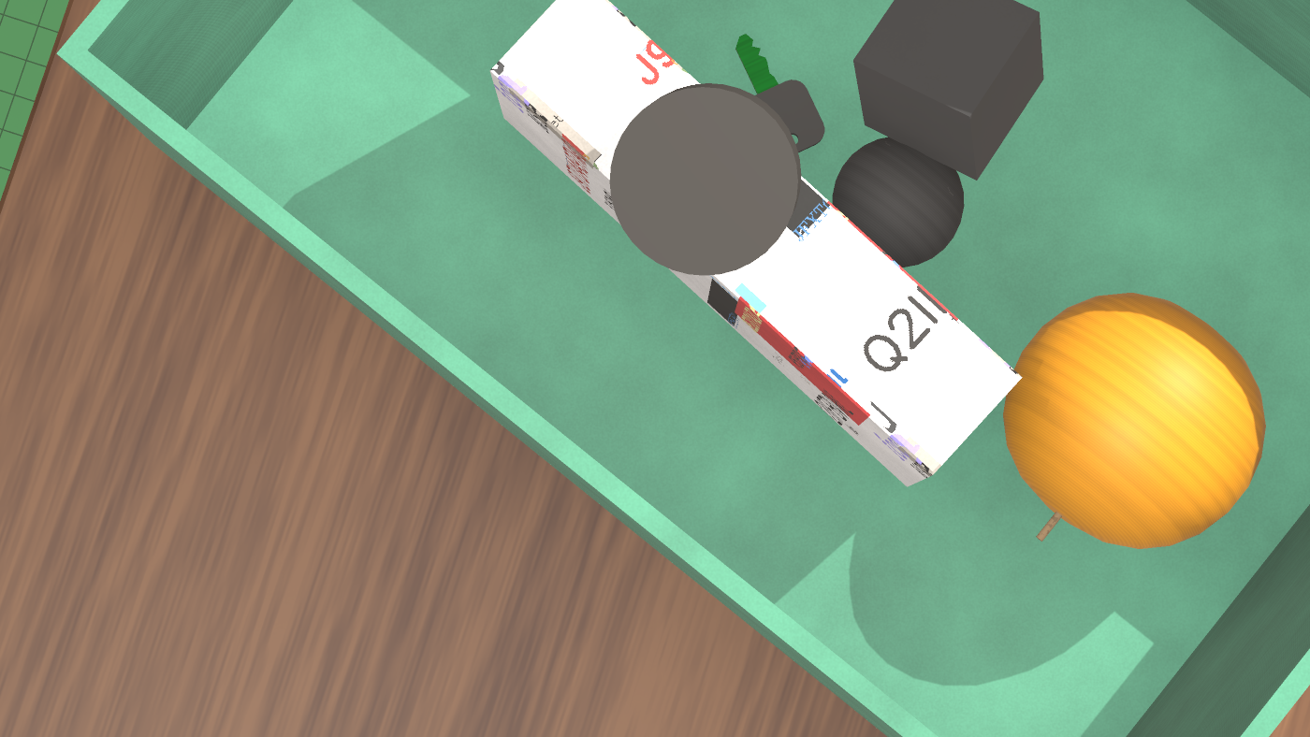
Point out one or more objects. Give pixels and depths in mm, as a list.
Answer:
- cap [705, 179]: 906 mm
- box [795, 288]: 932 mm

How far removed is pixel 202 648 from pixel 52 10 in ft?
3.270

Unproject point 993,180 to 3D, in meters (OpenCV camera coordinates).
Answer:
(0.112, -0.063, 1.029)

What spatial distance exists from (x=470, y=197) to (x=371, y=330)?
55 mm

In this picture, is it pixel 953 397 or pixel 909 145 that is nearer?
pixel 953 397

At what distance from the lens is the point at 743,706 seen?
1018 mm

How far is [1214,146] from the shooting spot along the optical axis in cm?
103.0

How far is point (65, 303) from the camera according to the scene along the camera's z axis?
1028 mm

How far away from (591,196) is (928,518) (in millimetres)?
154

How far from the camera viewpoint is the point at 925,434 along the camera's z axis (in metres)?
0.929

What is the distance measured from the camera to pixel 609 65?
937 millimetres

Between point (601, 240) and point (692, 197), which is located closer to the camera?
point (692, 197)

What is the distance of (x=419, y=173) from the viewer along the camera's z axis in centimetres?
102.8

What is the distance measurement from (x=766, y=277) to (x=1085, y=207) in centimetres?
14.8

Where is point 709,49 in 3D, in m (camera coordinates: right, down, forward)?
(0.018, -0.107, 1.032)

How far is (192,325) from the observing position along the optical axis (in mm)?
1027

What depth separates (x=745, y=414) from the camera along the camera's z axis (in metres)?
1.023

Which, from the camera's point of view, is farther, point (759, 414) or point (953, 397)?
point (759, 414)
